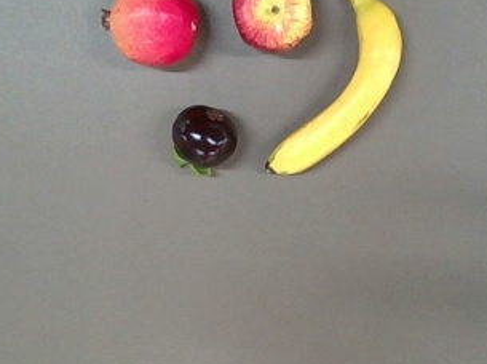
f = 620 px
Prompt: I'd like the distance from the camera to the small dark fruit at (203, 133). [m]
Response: I'd estimate 0.562 meters.

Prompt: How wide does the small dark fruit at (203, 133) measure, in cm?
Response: About 5.9 centimeters.

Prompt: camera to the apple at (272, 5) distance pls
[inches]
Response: 20.7 inches, roughly.

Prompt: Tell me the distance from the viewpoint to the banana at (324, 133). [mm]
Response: Roughly 569 millimeters from the viewpoint.

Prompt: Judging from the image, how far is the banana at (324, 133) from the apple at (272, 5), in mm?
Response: Estimated: 123 millimeters.

